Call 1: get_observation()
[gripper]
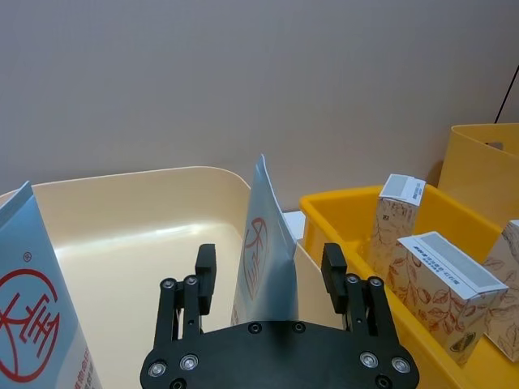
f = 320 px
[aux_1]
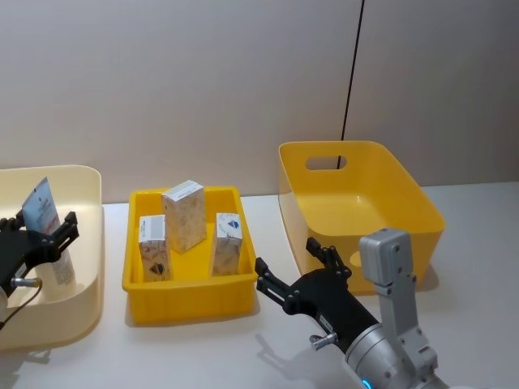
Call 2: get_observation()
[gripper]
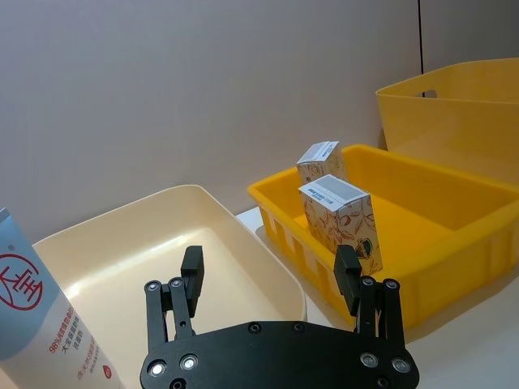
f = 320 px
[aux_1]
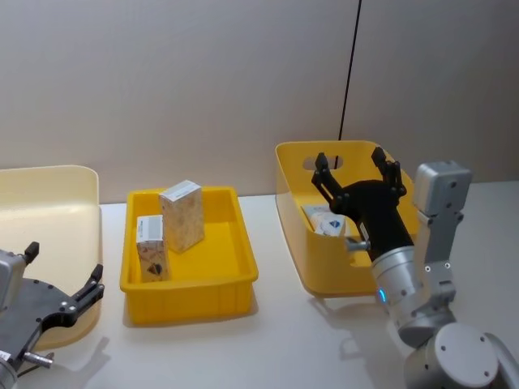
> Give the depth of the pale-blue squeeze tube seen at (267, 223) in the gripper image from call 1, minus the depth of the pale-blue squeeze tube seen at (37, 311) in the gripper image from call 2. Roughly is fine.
-35 mm
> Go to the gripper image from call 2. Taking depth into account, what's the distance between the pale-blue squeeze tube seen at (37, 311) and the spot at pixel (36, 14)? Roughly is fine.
approx. 325 mm
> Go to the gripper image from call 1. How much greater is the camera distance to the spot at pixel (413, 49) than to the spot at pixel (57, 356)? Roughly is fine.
approx. 271 mm
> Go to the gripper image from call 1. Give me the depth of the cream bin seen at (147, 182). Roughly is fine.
approx. 353 mm
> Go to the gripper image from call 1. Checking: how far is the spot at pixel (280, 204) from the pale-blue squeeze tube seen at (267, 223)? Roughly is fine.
approx. 285 mm
